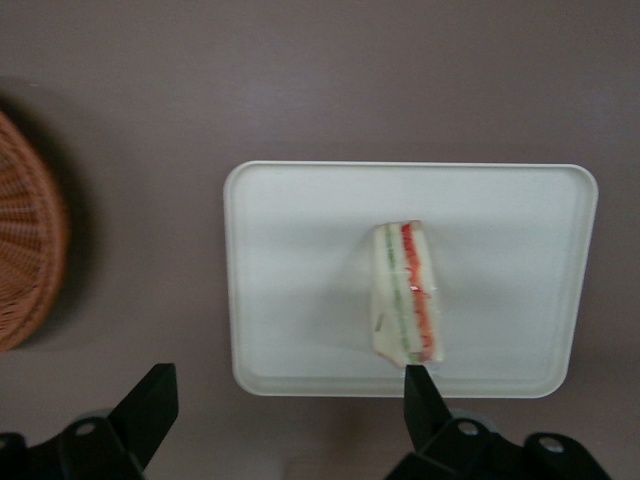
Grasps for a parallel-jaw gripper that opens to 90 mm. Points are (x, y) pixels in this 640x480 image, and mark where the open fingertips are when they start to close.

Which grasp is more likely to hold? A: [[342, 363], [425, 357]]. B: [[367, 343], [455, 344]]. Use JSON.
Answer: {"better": "B", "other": "slips"}

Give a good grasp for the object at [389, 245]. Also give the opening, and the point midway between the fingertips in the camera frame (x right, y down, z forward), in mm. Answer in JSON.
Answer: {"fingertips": [[370, 323], [454, 309]], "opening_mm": 80, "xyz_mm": [84, 67, 364]}

